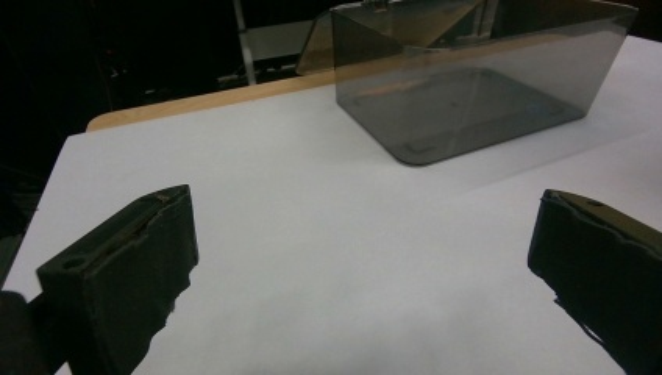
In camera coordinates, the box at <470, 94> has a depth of 26.3 centimetres.
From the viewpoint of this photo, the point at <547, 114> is 31.6 centimetres away.
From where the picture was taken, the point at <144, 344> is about 6.9 centimetres away.
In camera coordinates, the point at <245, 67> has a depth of 164.3 centimetres.
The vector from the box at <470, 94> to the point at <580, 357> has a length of 18.5 centimetres.
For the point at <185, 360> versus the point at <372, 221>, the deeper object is the point at <372, 221>.
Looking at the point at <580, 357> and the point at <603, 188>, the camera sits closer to the point at <580, 357>.
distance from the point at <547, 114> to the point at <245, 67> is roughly 155.2 centimetres
